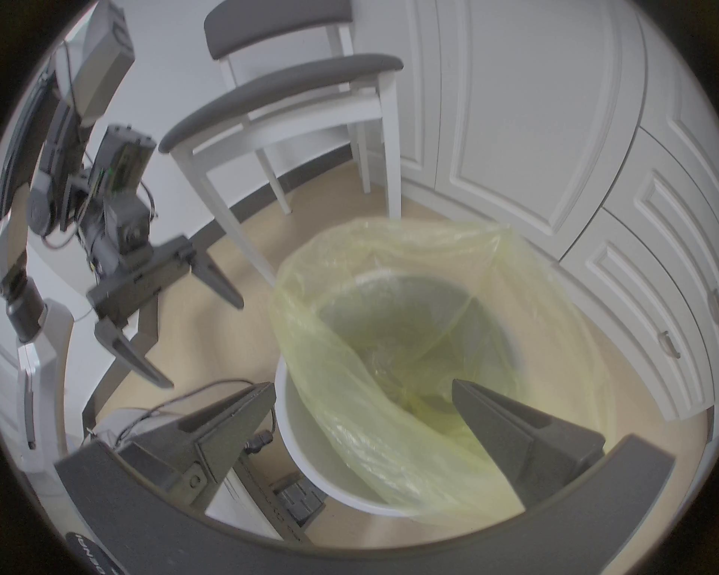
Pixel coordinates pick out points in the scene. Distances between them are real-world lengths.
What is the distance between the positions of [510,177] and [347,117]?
375 mm

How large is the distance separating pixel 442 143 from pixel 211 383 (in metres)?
0.86

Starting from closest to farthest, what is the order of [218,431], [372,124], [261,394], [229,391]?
1. [218,431]
2. [261,394]
3. [229,391]
4. [372,124]

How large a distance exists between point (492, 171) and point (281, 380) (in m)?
0.56

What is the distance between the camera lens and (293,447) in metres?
0.12

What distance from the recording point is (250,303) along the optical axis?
51.8 centimetres

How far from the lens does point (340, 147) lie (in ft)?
2.75

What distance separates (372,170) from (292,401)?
79.4cm

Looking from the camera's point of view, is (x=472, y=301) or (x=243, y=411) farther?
(x=472, y=301)

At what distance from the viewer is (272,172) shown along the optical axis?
0.59 m

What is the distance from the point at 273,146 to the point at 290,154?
8.4cm

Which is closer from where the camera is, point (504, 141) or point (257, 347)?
point (504, 141)

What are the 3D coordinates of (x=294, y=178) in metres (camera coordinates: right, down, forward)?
(-0.301, -0.511, 0.806)

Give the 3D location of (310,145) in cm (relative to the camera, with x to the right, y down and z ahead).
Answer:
(-22.3, -64.7, 75.0)

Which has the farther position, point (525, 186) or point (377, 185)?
point (377, 185)

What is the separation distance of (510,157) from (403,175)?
0.35 metres

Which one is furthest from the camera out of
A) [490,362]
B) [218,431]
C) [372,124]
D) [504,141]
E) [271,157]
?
[271,157]

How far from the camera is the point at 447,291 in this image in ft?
0.64

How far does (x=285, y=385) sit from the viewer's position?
0.16 m

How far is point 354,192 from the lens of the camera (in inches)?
29.07

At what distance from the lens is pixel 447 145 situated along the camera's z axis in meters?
0.40

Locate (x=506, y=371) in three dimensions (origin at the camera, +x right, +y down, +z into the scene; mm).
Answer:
(139, 80, 149)

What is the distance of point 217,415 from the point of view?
0.05 meters
